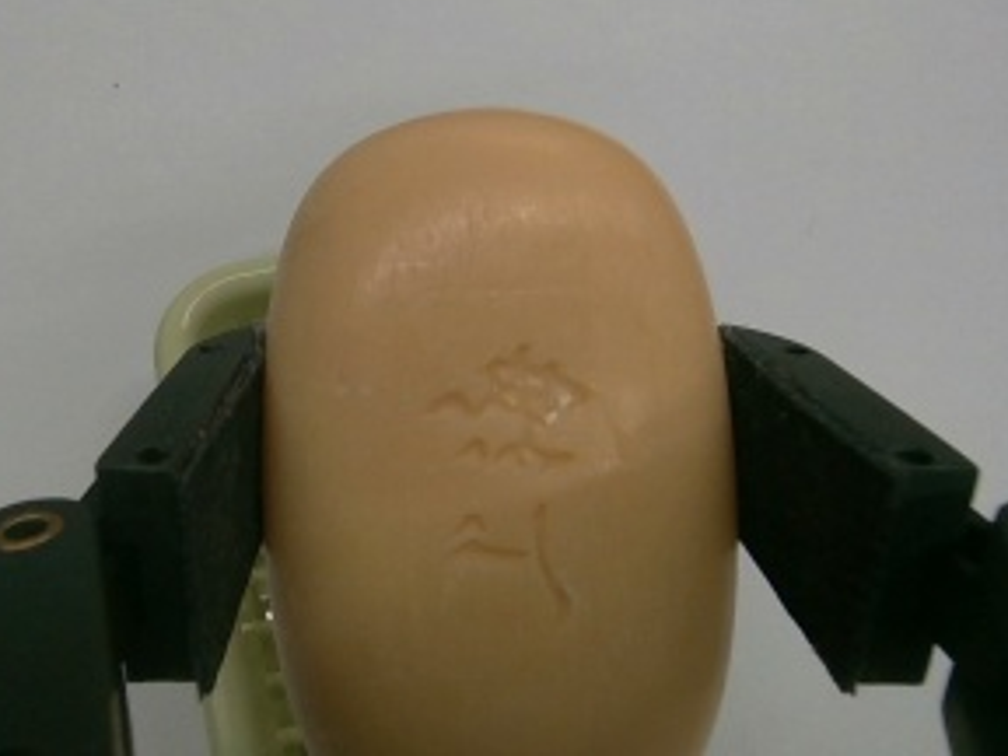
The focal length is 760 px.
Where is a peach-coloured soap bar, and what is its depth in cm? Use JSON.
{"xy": [498, 474], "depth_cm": 7.7}
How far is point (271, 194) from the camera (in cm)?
21.6
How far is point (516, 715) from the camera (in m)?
0.075
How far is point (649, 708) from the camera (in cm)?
7.7
